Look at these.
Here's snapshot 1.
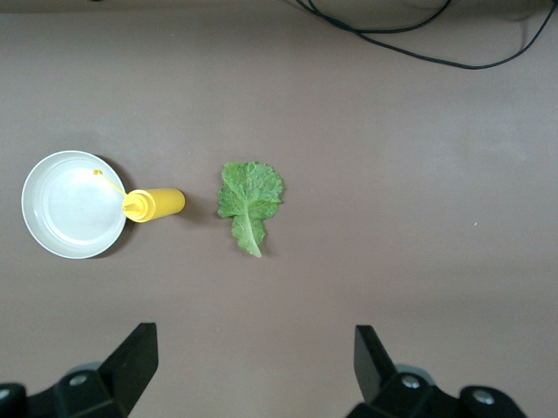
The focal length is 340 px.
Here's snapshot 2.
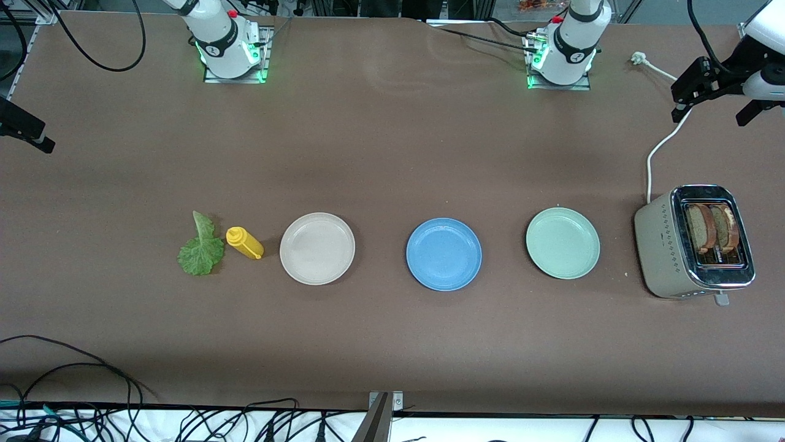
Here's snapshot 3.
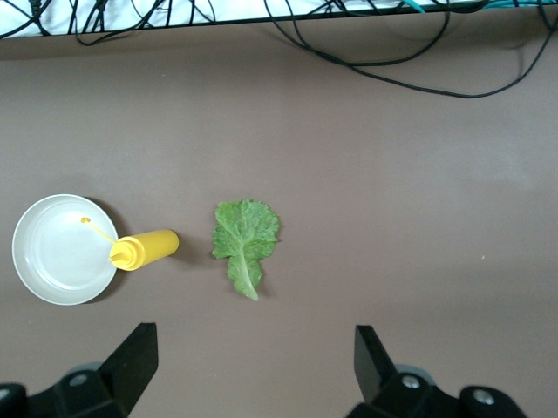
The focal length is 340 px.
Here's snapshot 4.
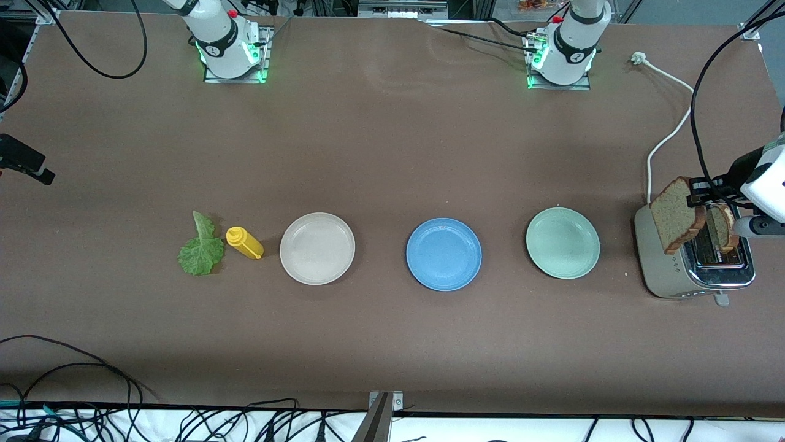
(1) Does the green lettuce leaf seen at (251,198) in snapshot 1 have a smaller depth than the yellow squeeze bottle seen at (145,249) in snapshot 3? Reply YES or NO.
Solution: NO
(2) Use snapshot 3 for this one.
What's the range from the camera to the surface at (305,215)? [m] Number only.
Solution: 0.59
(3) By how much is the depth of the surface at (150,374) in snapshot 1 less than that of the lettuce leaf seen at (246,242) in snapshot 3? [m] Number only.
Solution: 0.43
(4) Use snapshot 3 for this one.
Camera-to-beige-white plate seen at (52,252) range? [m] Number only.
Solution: 0.61
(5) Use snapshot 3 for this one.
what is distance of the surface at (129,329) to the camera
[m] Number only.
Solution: 0.61
